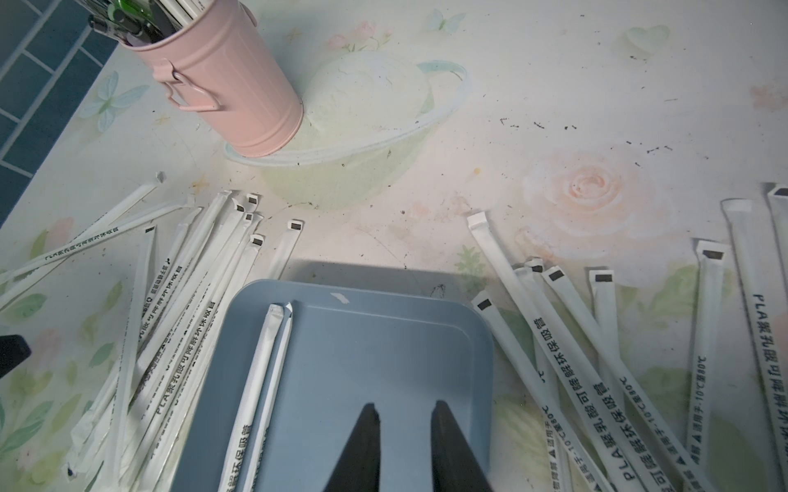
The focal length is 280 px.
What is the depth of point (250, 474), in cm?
19.4
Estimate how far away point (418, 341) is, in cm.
20.9
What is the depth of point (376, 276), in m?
0.23
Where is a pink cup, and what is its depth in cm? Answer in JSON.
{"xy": [214, 65], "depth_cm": 22.2}
